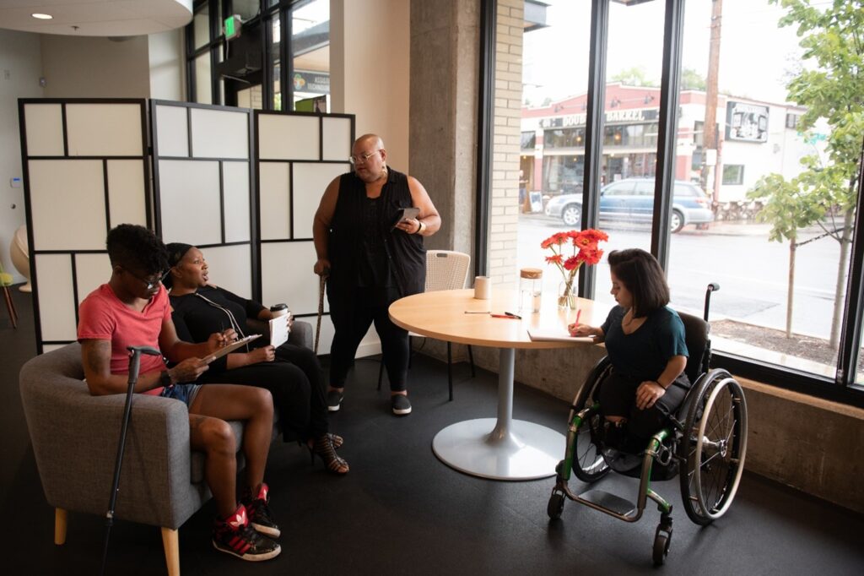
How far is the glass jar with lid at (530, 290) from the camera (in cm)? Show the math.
Edges: (531, 267), (528, 313)
Actual span ≈ 22.4 cm
Span in pixels = √((531 − 528)² + (313 − 267)²) = 46 px
Focal length ≈ 630 px
Distance from the camera = focal length × actual span / span in pixels = 630 × 22.4 / 46 = 306.8 cm
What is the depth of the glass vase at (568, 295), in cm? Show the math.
Edges: (575, 277), (573, 309)
Actual span ≈ 15.9 cm
Span in pixels = √((575 − 573)² + (309 − 277)²) = 32 px
Distance from the camera = focal length × actual span / span in pixels = 630 × 15.9 / 32 = 313.0 cm
